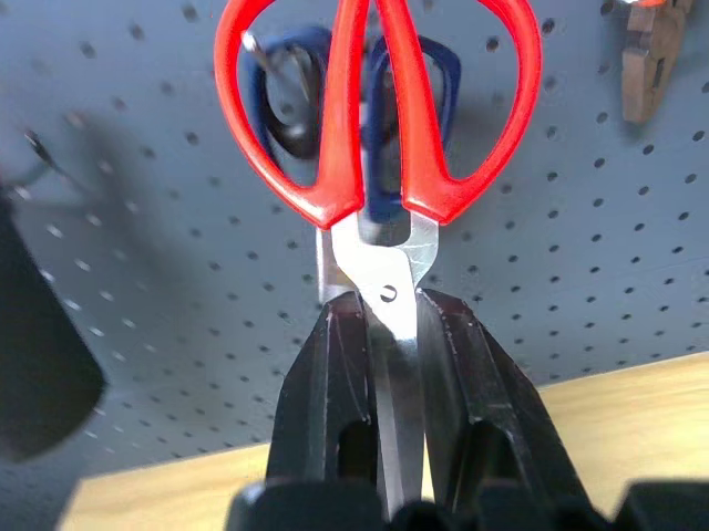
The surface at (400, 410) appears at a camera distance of 96 mm.
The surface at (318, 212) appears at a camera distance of 100 mm.
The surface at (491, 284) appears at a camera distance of 265 mm.
